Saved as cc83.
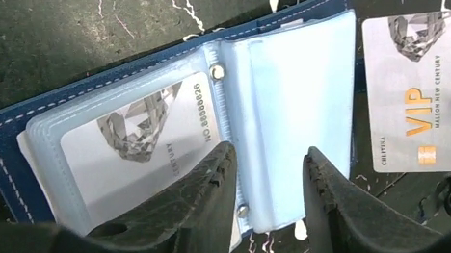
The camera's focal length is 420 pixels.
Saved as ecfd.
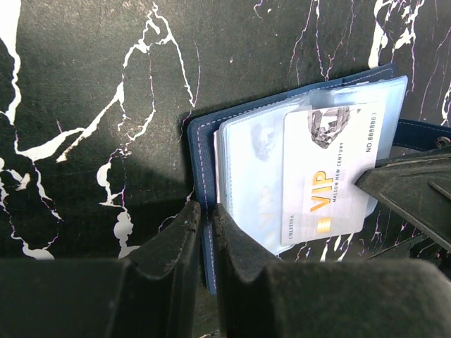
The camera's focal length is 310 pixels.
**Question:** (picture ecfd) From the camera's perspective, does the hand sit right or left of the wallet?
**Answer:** left

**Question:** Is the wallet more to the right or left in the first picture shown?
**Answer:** left

